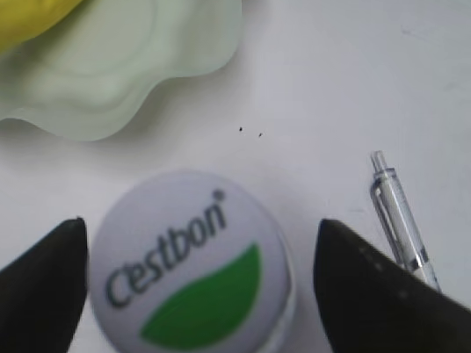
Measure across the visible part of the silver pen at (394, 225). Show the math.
Real span ~ 1.9 cm
Edge pixels: (383, 230), (414, 218)
Span in pixels = sqrt((414 - 383)**2 + (230 - 218)**2) = 33 px
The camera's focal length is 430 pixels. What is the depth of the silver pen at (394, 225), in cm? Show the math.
Depth = focal length * real span / span in pixels = 430 * 1.9 / 33 = 24.8 cm
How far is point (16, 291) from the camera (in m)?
0.081
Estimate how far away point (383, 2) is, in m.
0.282
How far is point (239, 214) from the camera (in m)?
0.074
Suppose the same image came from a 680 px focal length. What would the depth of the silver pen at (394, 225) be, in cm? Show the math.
Depth = focal length * real span / span in pixels = 680 * 1.9 / 33 = 39.2 cm
